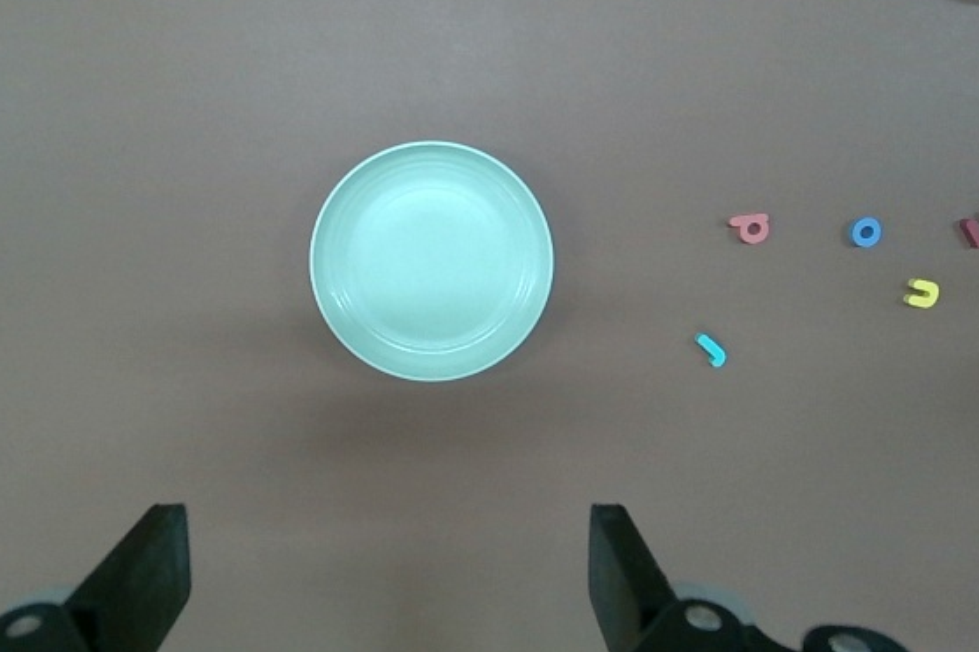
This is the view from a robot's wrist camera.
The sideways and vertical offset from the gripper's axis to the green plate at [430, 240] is 1 cm to the right and 4 cm up.
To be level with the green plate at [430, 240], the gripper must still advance 41 cm.
